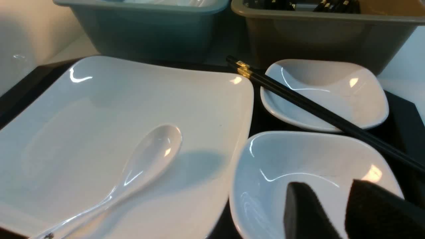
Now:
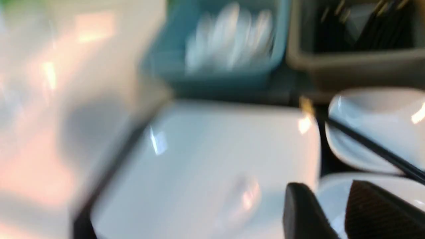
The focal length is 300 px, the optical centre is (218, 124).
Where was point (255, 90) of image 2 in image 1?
[192, 50]
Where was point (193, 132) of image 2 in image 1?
[114, 85]
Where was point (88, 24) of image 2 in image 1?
out of view
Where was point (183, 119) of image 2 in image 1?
[104, 72]
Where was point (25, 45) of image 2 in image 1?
out of view
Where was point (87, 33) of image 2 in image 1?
out of view
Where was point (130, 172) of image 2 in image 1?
[24, 117]
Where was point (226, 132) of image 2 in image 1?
[153, 88]
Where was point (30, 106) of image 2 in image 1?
out of view
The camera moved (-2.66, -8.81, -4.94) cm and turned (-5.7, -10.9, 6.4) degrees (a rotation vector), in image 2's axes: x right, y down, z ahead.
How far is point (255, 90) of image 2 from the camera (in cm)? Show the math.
Same point in image 1: (192, 50)
Lens distortion: small
Corrected for the turn = (192, 50) rotated by (5.7, 10.9, -6.4) degrees = (239, 18)
Disparity in y = 18 - 90 = -72 px
Pixels from centre = 18 - 124 = -106 px
Depth = (focal length * move down - pixels from centre * move ahead) / disparity = (300 * (-8.81) - (-106) * (-4.94)) / (-72) = (-2643 - 523.64) / (-72) = -3166.64 / (-72) = 44.0 cm
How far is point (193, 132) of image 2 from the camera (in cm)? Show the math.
Same point in image 1: (114, 85)
Lens distortion: small
Corrected for the turn = (114, 85) rotated by (5.7, 10.9, -6.4) degrees = (168, 65)
Disparity in y = 65 - 132 = -67 px
Pixels from centre = 65 - 124 = -59 px
Depth = (focal length * move down - pixels from centre * move ahead) / disparity = (300 * (-8.81) - (-59) * (-4.94)) / (-67) = (-2643 - 291.46) / (-67) = -2934.46 / (-67) = 43.8 cm
